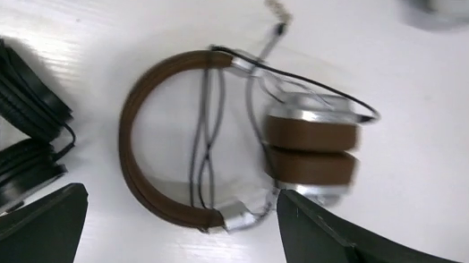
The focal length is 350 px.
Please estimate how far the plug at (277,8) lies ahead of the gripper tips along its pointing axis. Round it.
9 in

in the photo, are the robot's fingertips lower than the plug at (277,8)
yes

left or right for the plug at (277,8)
right

